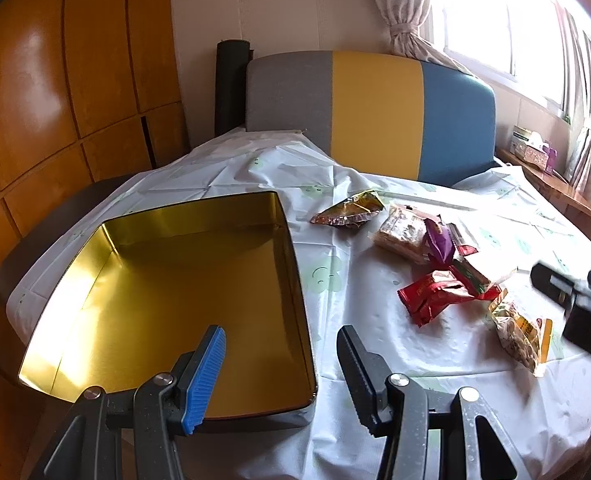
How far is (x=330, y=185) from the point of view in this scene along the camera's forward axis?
45.0 cm

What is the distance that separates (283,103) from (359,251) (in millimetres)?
886

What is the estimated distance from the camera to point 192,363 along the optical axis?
8.0 centimetres

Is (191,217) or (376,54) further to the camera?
(376,54)

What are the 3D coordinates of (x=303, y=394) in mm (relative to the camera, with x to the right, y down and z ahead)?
(7, 116, 166)

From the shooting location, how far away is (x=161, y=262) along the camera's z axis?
0.29 m

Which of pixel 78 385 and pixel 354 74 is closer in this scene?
pixel 78 385

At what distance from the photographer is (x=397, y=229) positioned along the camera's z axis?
29.3 cm

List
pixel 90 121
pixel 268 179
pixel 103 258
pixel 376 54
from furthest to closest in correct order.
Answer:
pixel 376 54, pixel 90 121, pixel 268 179, pixel 103 258

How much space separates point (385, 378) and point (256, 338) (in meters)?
0.15

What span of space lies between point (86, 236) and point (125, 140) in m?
0.76

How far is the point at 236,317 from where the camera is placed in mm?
228

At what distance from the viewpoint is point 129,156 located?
932mm

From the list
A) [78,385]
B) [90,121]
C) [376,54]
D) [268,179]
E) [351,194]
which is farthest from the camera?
[376,54]

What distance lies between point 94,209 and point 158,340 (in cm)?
48.4

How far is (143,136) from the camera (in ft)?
3.27

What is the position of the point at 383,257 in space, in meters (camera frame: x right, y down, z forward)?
(0.107, 0.020, 0.294)

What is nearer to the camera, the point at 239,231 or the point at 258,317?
the point at 258,317

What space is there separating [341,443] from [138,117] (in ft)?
4.38

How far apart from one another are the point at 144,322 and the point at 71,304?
0.12 metres

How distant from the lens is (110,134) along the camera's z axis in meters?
0.79

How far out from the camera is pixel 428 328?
20.8 cm

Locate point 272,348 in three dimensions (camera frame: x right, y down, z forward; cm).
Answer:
(-1.9, 9.2, 20.1)
